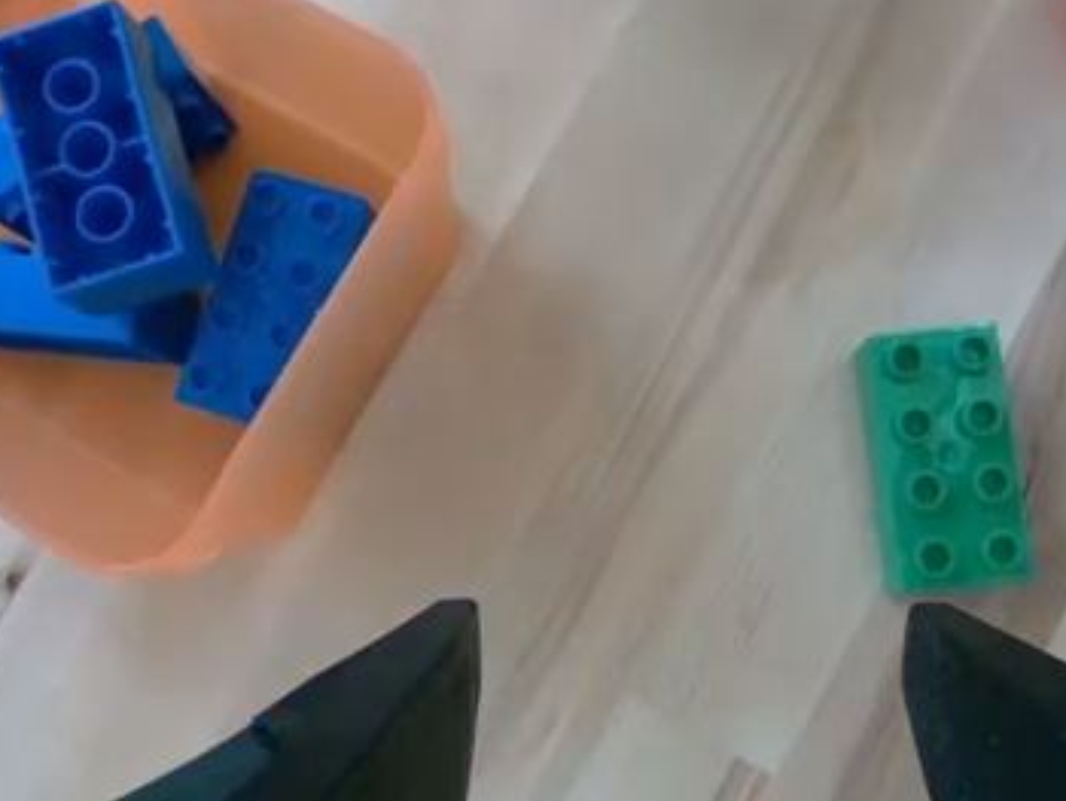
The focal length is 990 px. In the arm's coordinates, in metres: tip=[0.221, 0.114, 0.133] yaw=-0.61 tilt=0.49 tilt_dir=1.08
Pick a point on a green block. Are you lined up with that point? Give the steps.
Green block: pixel (939, 427)
Going straight down, the gripper lands at: (700, 631)
Offset right in the image ≈ 0.059 m
Offset up in the image ≈ 0.048 m
Image right, in the arm's axes = (cos(yaw), sin(yaw)) = (cos(-0.61), sin(-0.61)) = (0.820, -0.573)
Image up, in the arm's axes = (-sin(yaw), cos(yaw)) = (0.573, 0.820)
Move = offset right × image right + offset up × image up = 0.059 × (0.820, -0.573) + 0.048 × (0.573, 0.820) = (0.076, 0.006) m
Target = tip + move = (0.221, 0.114) + (0.076, 0.006) = (0.297, 0.120) m
Distance to move = √(0.076² + 0.006²) = 0.076 m
Lined up (within 0.02 m)? 0.076 ≥ 0.02, so no
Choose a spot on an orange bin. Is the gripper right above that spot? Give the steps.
Orange bin: pixel (129, 476)
Going straight down, the gripper lands at: (700, 631)
Offset right in the image ≈ -0.154 m
Offset up in the image ≈ 0.042 m
Image right, in the arm's axes = (cos(yaw), sin(yaw)) = (cos(-0.61), sin(-0.61)) = (0.820, -0.573)
Image up, in the arm's axes = (-sin(yaw), cos(yaw)) = (0.573, 0.820)
Move = offset right × image right + offset up × image up = -0.154 × (0.820, -0.573) + 0.042 × (0.573, 0.820) = (-0.102, 0.123) m
Target = tip + move = (0.221, 0.114) + (-0.102, 0.123) = (0.119, 0.237) m
Distance to move = √((-0.102)² + 0.123²) = 0.160 m
Lined up (within 0.02 m)? 0.160 ≥ 0.02, so no
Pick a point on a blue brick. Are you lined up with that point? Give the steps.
Blue brick: pixel (95, 132)
Going straight down, the gripper lands at: (700, 631)
Offset right in the image ≈ -0.136 m
Offset up in the image ≈ 0.114 m
Image right, in the arm's axes = (cos(yaw), sin(yaw)) = (cos(-0.61), sin(-0.61)) = (0.820, -0.573)
Image up, in the arm's axes = (-sin(yaw), cos(yaw)) = (0.573, 0.820)
Move = offset right × image right + offset up × image up = -0.136 × (0.820, -0.573) + 0.114 × (0.573, 0.820) = (-0.046, 0.171) m
Target = tip + move = (0.221, 0.114) + (-0.046, 0.171) = (0.175, 0.285) m
Distance to move = √((-0.046)² + 0.171²) = 0.177 m
Lined up (within 0.02 m)? 0.177 ≥ 0.02, so no
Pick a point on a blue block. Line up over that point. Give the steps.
Blue block: pixel (303, 223)
Going straight down, the gripper lands at: (700, 631)
Offset right in the image ≈ -0.099 m
Offset up in the image ≈ 0.103 m
Image right, in the arm's axes = (cos(yaw), sin(yaw)) = (cos(-0.61), sin(-0.61)) = (0.820, -0.573)
Image up, in the arm's axes = (-sin(yaw), cos(yaw)) = (0.573, 0.820)
Move = offset right × image right + offset up × image up = -0.099 × (0.820, -0.573) + 0.103 × (0.573, 0.820) = (-0.022, 0.141) m
Target = tip + move = (0.221, 0.114) + (-0.022, 0.141) = (0.199, 0.255) m
Distance to move = √((-0.022)² + 0.141²) = 0.143 m
Lined up before moving (within 0.02 m)? 0.143 ≥ 0.02, so no
